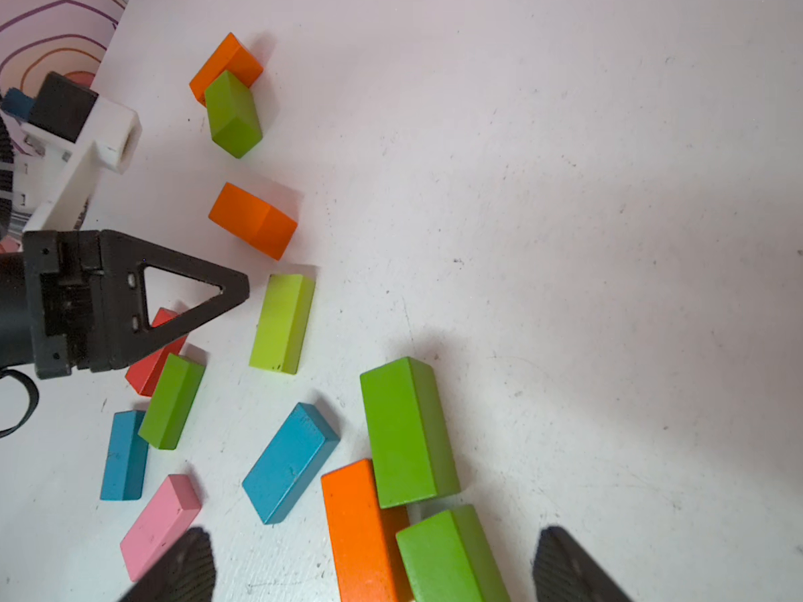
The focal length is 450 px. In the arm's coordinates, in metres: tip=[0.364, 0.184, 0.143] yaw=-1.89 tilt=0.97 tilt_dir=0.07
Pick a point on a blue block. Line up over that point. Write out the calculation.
Blue block: pixel (303, 442)
Spot straight below the gripper: (522, 526)
Gap right in the image ≈ -0.116 m
Gap up in the image ≈ 0.038 m
Image right, in the arm's axes = (cos(yaw), sin(yaw)) = (cos(-1.89), sin(-1.89)) = (-0.314, -0.949)
Image up, in the arm's axes = (-sin(yaw), cos(yaw)) = (0.949, -0.314)
Move = gap right * image right + gap up * image up = -0.116 * (-0.314, -0.949) + 0.038 * (0.949, -0.314) = (0.072, 0.098) m
Goal = tip + move = (0.364, 0.184) + (0.072, 0.098) = (0.436, 0.282) m
Distance to move = sqrt(0.072^2 + 0.098^2) = 0.122 m
Lined up before moving (within 0.02 m)? 0.122 >= 0.02, so no
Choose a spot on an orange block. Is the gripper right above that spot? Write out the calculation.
Orange block: pixel (371, 576)
Spot straight below the gripper: (522, 526)
Gap right in the image ≈ -0.063 m
Gap up in the image ≈ -0.020 m
Image right, in the arm's axes = (cos(yaw), sin(yaw)) = (cos(-1.89), sin(-1.89)) = (-0.314, -0.949)
Image up, in the arm's axes = (-sin(yaw), cos(yaw)) = (0.949, -0.314)
Move = gap right * image right + gap up * image up = -0.063 * (-0.314, -0.949) + (-0.020) * (0.949, -0.314) = (0.001, 0.066) m
Goal = tip + move = (0.364, 0.184) + (0.001, 0.066) = (0.365, 0.250) m
Distance to move = sqrt(0.001^2 + 0.066^2) = 0.066 m
Lined up (within 0.02 m)? 0.066 >= 0.02, so no
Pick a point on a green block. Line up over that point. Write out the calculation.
Green block: pixel (415, 472)
Spot straight below the gripper: (522, 526)
Gap right in the image ≈ -0.038 m
Gap up in the image ≈ 0.020 m
Image right, in the arm's axes = (cos(yaw), sin(yaw)) = (cos(-1.89), sin(-1.89)) = (-0.314, -0.949)
Image up, in the arm's axes = (-sin(yaw), cos(yaw)) = (0.949, -0.314)
Move = gap right * image right + gap up * image up = -0.038 * (-0.314, -0.949) + 0.020 * (0.949, -0.314) = (0.031, 0.030) m
Goal = tip + move = (0.364, 0.184) + (0.031, 0.030) = (0.395, 0.214) m
Distance to move = sqrt(0.031^2 + 0.030^2) = 0.043 m
Lined up before moving (within 0.02 m)? 0.043 >= 0.02, so no
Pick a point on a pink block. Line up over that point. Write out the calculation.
Pink block: pixel (169, 511)
Spot straight below the gripper: (522, 526)
Gap right in the image ≈ -0.224 m
Gap up in the image ≈ 0.002 m
Image right, in the arm's axes = (cos(yaw), sin(yaw)) = (cos(-1.89), sin(-1.89)) = (-0.314, -0.949)
Image up, in the arm's axes = (-sin(yaw), cos(yaw)) = (0.949, -0.314)
Move = gap right * image right + gap up * image up = -0.224 * (-0.314, -0.949) + 0.002 * (0.949, -0.314) = (0.072, 0.212) m
Goal = tip + move = (0.364, 0.184) + (0.072, 0.212) = (0.436, 0.396) m
Distance to move = sqrt(0.072^2 + 0.212^2) = 0.224 m
Lined up before moving (within 0.02 m)? 0.224 >= 0.02, so no
